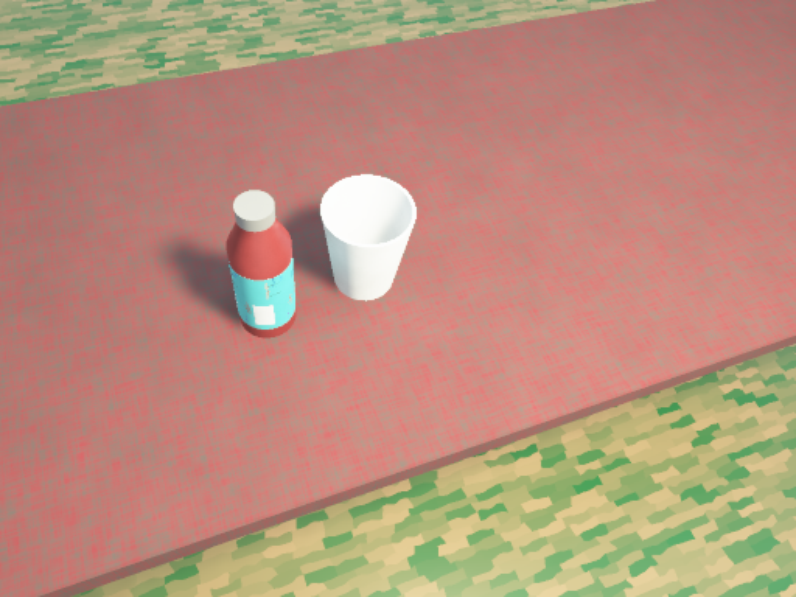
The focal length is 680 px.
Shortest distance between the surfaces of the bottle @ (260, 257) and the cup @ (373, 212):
33 millimetres
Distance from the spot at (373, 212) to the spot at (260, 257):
146 millimetres
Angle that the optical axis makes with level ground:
56 deg
